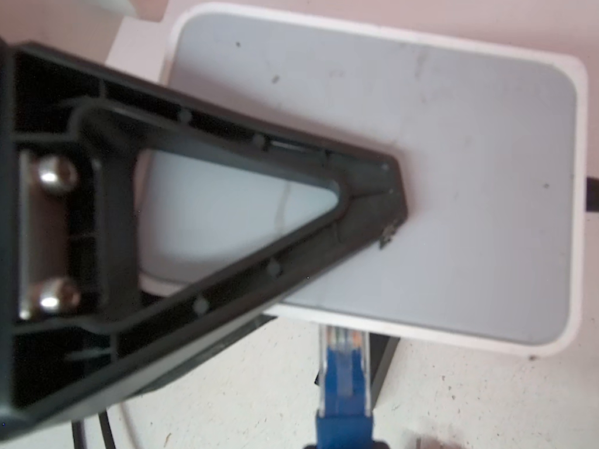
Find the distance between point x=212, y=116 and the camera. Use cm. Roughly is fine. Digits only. 9
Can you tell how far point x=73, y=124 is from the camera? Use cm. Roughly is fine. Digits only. 8
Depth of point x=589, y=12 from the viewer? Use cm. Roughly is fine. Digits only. 27
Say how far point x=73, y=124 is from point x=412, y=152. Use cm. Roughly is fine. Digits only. 7
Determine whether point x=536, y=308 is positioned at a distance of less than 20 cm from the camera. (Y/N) Y.
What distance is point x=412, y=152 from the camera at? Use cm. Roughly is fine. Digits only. 9
